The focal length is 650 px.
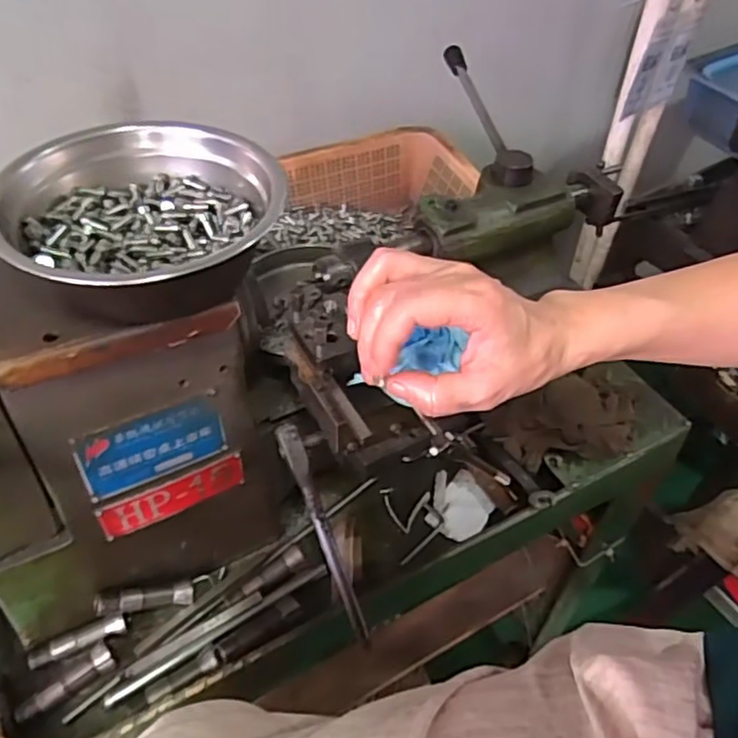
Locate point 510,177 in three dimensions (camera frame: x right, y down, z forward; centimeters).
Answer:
(12.8, -17.4, 57.8)

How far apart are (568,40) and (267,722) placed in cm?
114.2

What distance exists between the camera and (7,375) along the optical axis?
36.8cm

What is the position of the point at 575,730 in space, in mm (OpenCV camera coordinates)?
(103, 180, 324)

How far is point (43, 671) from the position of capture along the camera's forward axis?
52.3 cm

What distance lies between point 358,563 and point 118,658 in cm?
21.2

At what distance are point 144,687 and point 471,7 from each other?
1012 mm

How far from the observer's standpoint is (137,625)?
551 millimetres

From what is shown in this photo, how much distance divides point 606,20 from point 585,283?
0.474 m

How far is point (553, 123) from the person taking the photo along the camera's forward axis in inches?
48.22

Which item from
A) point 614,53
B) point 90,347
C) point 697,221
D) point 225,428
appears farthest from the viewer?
point 614,53

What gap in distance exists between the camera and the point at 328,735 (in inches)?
12.53

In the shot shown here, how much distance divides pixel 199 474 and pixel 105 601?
0.137 m

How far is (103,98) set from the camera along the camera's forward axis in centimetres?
78.6

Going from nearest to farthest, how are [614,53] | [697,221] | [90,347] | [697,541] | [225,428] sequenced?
1. [90,347]
2. [225,428]
3. [697,541]
4. [697,221]
5. [614,53]

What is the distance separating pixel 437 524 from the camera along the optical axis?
2.061ft

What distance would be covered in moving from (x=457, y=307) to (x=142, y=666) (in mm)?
414

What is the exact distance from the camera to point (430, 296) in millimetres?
292

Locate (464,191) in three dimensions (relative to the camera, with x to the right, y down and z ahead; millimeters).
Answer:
(127, -236, 850)

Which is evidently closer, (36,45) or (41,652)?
(41,652)

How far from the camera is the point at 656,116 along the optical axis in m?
0.865

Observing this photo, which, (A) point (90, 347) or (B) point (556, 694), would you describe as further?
(A) point (90, 347)
